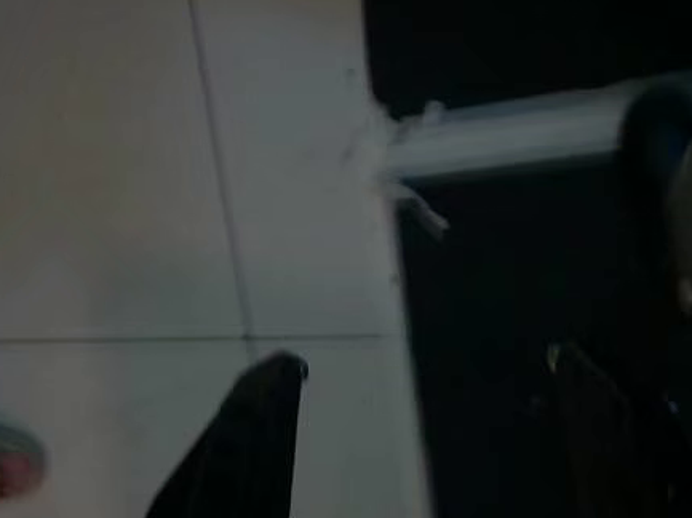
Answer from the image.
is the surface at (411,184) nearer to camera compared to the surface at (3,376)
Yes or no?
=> yes
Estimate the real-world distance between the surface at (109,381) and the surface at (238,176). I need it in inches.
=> 13 in
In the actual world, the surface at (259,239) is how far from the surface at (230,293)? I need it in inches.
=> 3 in
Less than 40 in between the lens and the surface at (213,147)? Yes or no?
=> yes
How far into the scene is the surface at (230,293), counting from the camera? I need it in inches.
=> 30 in
